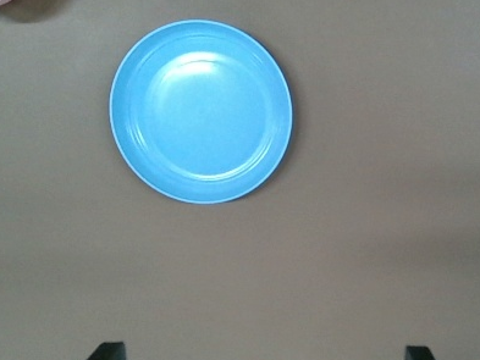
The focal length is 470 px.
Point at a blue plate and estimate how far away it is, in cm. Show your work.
Pixel: (202, 111)
Opposite edges: (109, 111), (292, 111)
Size in pixels = 292 − 109 = 183 px
Physical size ≈ 20.0 cm
Depth = focal length × physical size ÷ size in pixels = 470 × 20.0 ÷ 183 = 51.4 cm
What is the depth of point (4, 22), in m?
0.516
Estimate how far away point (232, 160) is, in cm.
53.9
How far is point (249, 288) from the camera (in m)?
0.581
